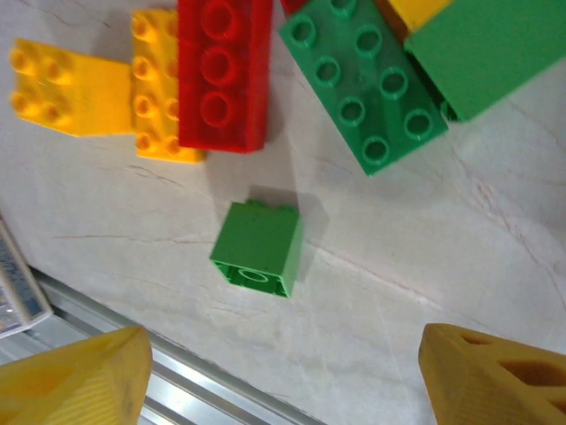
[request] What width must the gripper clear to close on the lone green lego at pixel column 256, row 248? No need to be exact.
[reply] approx. 4 cm
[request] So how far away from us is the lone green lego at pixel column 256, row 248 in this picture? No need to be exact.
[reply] approx. 14 cm
